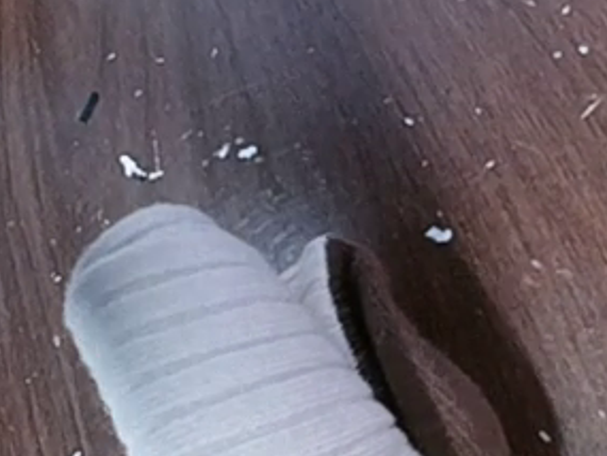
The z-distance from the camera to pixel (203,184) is 16.0 centimeters.
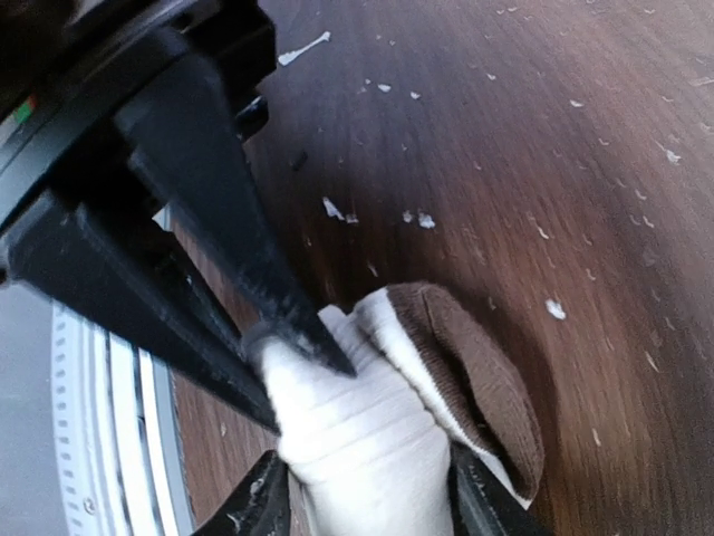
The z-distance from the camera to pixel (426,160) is 13.1 centimeters.
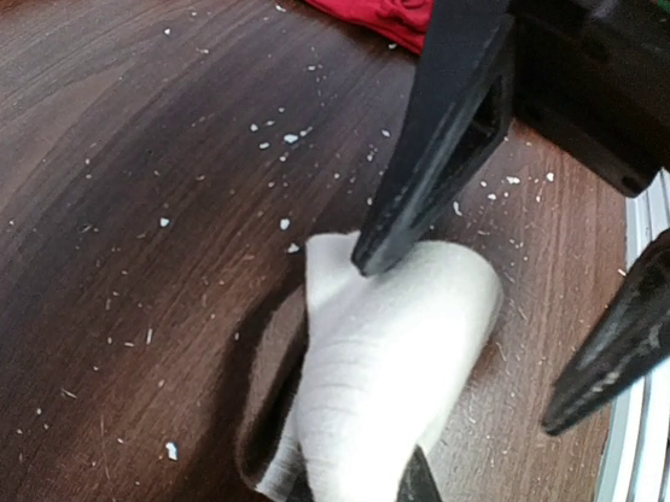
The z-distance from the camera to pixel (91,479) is 8.7 centimeters.
